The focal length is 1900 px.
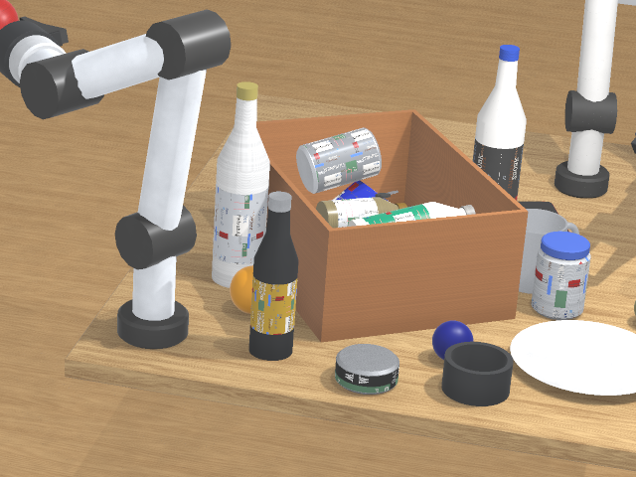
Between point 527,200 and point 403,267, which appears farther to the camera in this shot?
point 527,200

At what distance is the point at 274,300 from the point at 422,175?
526 millimetres

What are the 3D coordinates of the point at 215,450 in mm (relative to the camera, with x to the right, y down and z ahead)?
(-221, 455, 4078)

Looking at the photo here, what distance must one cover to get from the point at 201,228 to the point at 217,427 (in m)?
1.29

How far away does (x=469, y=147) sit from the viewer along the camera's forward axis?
332.8cm

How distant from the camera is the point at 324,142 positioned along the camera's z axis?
2.81m

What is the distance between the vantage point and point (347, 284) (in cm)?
260.8

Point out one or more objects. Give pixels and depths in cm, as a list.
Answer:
- bottle (240,192): 270.2 cm

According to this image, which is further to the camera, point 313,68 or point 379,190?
point 313,68

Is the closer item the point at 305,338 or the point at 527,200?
the point at 305,338

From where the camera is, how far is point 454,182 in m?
2.87

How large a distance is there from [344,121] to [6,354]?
1.70 m

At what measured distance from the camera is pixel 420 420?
2468 mm

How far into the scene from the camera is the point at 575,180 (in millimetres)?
3142

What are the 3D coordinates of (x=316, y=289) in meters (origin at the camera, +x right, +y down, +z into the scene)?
(-0.002, 0.071, 2.629)

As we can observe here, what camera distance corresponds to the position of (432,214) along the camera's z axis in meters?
2.67

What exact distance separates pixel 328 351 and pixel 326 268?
0.382ft

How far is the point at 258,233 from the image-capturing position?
2742 mm
